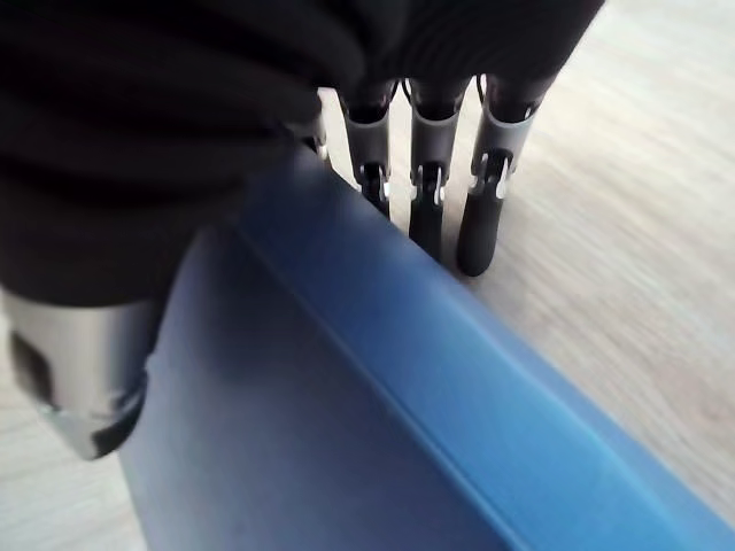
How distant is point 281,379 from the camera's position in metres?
0.085

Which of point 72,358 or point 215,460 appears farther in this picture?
point 215,460

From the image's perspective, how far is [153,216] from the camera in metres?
0.057

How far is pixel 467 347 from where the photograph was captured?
0.074 metres

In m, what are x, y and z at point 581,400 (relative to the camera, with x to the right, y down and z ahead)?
(0.051, 0.024, 0.080)

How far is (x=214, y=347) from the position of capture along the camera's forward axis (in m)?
0.101

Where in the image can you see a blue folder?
(379, 426)

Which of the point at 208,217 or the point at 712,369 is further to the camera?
the point at 712,369

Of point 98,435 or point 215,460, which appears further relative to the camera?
point 215,460

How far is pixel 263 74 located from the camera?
5.2 cm

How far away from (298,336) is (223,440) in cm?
6.2

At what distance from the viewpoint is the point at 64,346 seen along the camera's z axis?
70mm

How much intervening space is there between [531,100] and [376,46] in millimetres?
73

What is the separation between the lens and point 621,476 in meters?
0.068

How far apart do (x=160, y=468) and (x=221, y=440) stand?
0.064m

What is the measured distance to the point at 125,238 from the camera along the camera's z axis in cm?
5.8

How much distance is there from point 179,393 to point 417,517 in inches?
3.34

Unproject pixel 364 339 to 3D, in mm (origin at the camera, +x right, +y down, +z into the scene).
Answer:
(3, 9, 73)
